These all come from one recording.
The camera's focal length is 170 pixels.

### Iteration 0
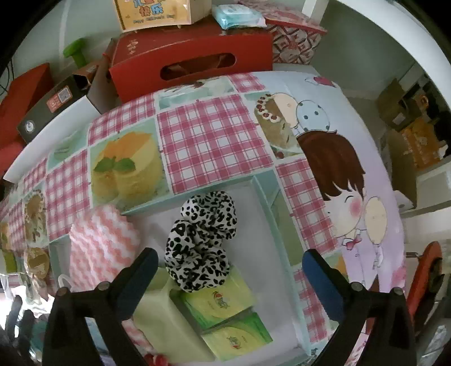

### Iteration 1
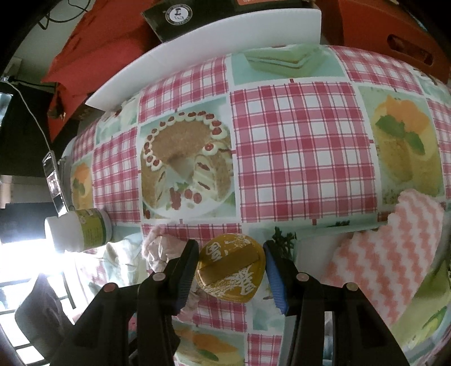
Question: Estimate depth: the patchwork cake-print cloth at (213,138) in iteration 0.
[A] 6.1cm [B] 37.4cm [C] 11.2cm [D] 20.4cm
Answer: D

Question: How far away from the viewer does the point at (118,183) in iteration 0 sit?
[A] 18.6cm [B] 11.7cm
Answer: A

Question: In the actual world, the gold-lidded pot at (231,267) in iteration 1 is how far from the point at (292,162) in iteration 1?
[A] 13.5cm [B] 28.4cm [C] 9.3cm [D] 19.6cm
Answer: C

